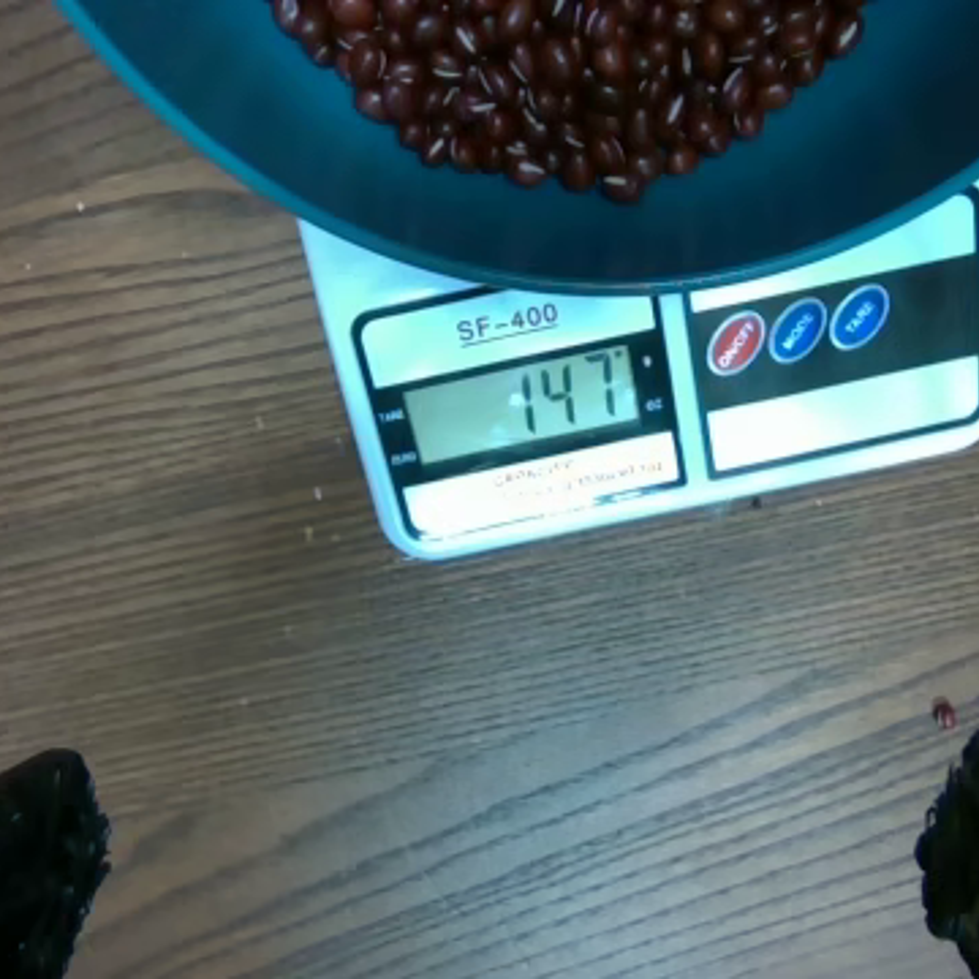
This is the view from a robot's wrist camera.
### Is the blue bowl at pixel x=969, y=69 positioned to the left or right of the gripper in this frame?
Right.

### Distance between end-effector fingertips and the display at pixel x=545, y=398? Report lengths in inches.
4.8 inches.

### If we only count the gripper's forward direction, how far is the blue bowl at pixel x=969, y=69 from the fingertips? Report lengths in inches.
3.2 inches.

